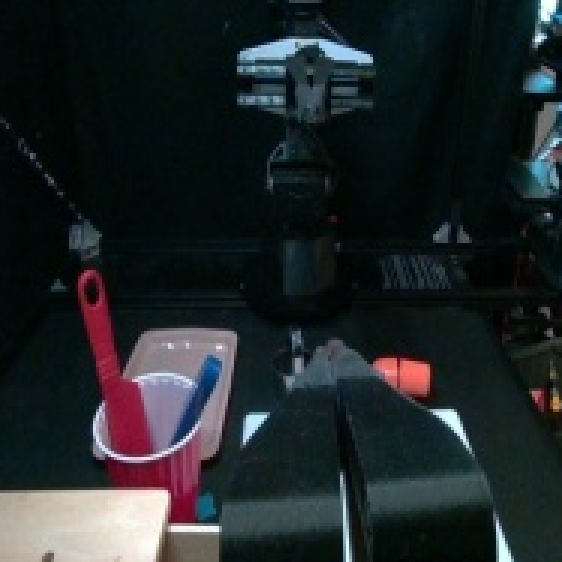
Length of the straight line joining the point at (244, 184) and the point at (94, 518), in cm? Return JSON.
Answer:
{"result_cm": 62.6}
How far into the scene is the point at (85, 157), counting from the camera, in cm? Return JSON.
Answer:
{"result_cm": 91.4}
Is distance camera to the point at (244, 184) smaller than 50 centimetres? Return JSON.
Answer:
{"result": false}
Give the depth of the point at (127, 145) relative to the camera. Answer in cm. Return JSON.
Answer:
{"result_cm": 90.2}
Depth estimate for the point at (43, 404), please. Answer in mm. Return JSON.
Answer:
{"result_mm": 617}
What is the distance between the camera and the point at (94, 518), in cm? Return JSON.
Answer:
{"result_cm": 34.6}
